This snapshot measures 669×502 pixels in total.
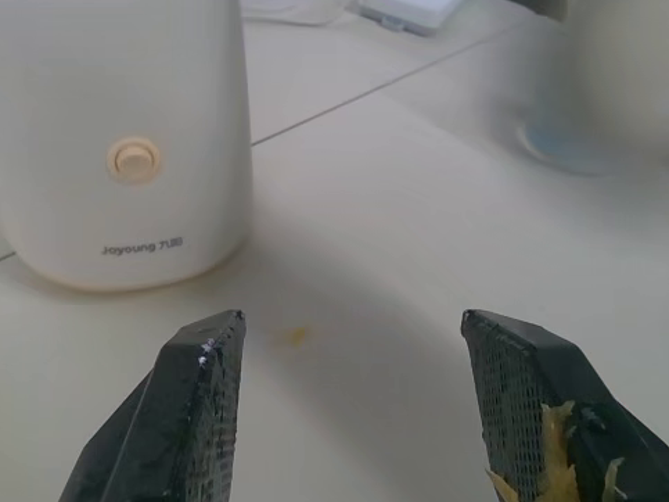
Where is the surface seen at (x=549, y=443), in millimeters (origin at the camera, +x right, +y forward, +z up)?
(27, 70, -25)

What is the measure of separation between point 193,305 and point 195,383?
21.0cm

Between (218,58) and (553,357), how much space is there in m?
0.203

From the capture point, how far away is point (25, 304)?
0.836ft

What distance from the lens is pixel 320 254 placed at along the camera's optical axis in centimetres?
31.5

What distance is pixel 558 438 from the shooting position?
0.069 meters

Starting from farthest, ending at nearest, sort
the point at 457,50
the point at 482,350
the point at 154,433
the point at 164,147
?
1. the point at 457,50
2. the point at 164,147
3. the point at 482,350
4. the point at 154,433

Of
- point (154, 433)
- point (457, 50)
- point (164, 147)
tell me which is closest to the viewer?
point (154, 433)

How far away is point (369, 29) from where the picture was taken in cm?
56.2

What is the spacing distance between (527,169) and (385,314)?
0.656 feet

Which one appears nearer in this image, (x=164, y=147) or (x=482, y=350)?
(x=482, y=350)

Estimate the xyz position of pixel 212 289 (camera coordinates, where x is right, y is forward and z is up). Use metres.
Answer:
(-0.064, 0.282, -0.020)

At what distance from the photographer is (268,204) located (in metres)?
0.338

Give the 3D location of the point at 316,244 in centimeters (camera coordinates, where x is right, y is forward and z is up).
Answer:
(-1.1, 32.0, 0.3)

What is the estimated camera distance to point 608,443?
0.212 feet

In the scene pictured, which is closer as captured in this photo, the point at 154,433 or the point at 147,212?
the point at 154,433

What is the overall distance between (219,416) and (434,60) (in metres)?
0.516

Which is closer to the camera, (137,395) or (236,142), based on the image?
(137,395)

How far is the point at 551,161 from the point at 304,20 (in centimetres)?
27.5

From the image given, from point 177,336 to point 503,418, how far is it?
0.052 m

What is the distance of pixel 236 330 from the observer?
3.62 inches

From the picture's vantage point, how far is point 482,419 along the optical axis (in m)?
0.094

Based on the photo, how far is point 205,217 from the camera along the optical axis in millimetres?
272
